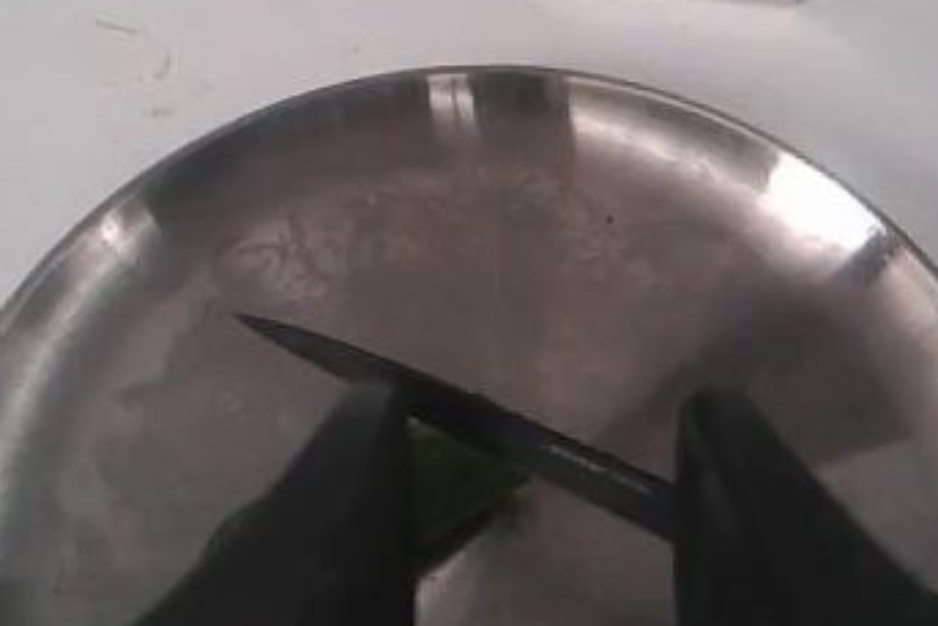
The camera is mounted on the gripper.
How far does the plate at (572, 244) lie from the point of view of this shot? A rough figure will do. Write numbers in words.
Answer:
thirty-seven centimetres
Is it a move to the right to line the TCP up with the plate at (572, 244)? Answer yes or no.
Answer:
yes
